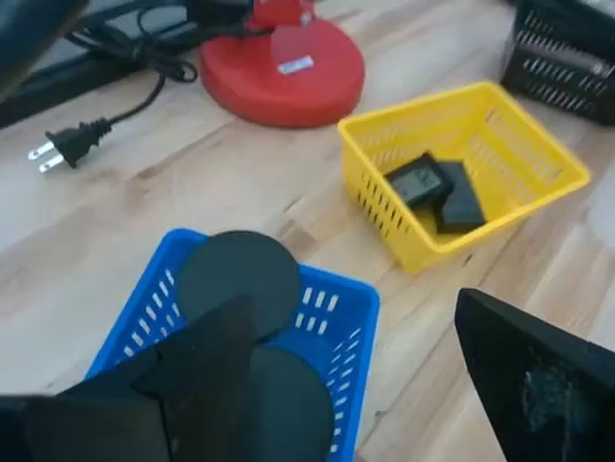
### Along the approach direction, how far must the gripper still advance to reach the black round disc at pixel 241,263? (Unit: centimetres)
around 4.8 cm

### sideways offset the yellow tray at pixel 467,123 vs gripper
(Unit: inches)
right 4.4 in

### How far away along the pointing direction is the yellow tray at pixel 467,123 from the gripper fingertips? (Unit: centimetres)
around 26.8 cm

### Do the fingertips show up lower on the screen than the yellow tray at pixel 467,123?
yes

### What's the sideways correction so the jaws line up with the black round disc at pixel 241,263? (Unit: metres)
left 0.041 m

